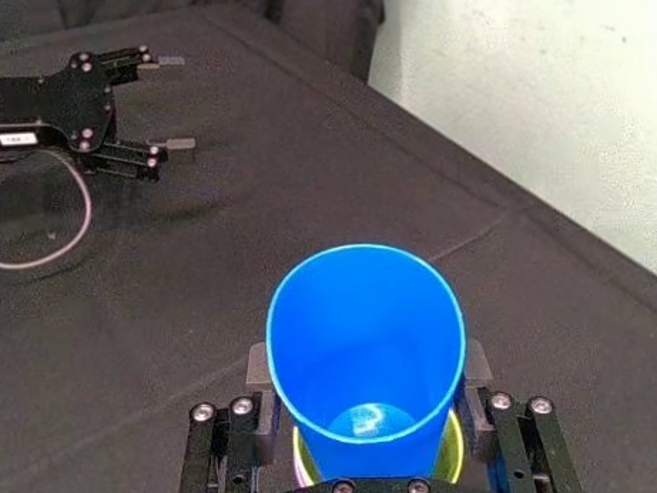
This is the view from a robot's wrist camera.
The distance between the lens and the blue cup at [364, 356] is 20.6 centimeters.
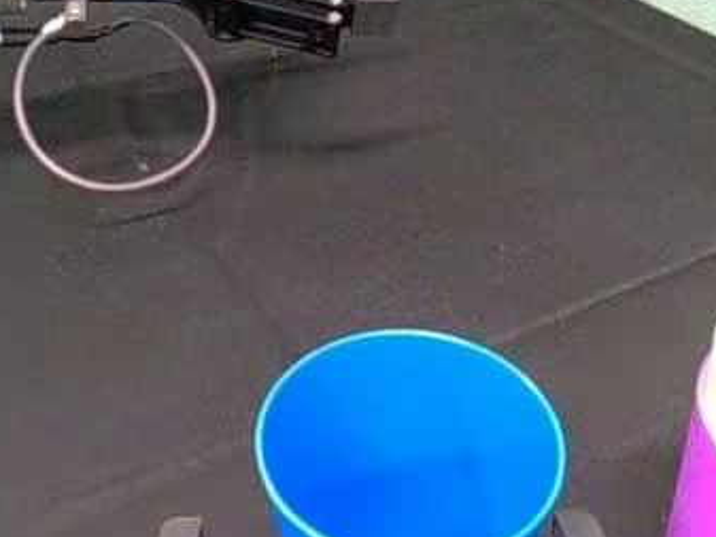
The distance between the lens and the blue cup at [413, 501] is 22.5 centimeters.
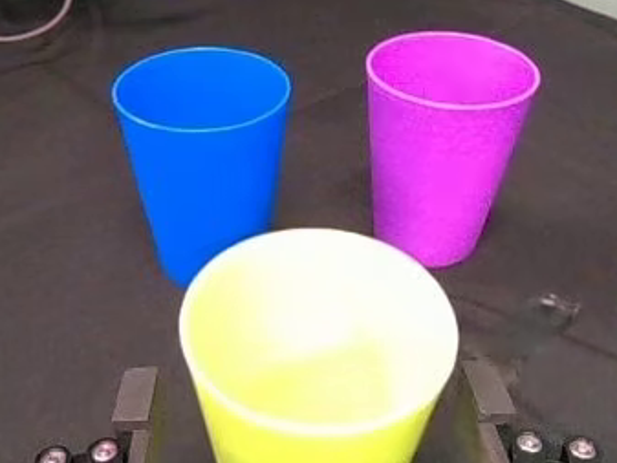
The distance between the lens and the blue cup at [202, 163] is 23.8 centimeters.
